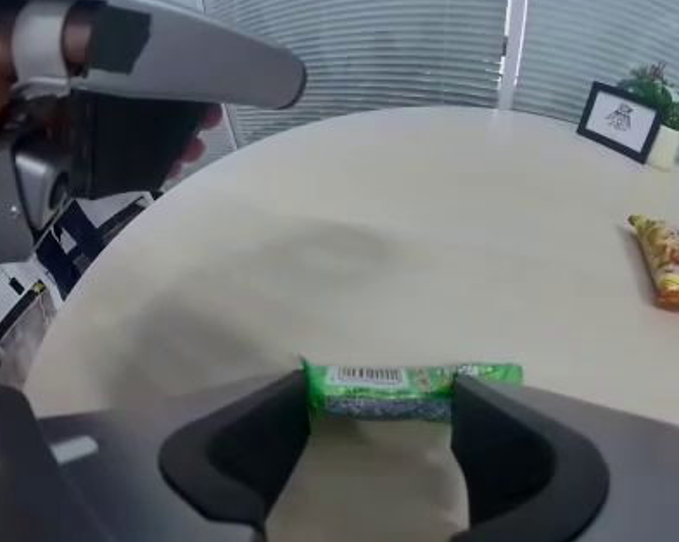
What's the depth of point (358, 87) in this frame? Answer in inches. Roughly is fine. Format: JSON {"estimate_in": 27}
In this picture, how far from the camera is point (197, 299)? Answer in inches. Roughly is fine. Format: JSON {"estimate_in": 7}
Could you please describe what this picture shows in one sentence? A gripper with dark jaws is positioned around a shiny green packet on a pale round-edged table, with a yellow-orange packet, a small framed picture and a plant off to the right and window blinds behind.
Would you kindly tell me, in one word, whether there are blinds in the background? Yes
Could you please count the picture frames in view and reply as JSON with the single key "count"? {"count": 1}
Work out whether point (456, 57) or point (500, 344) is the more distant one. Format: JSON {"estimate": "point (456, 57)"}
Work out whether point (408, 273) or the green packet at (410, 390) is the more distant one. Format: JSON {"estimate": "point (408, 273)"}
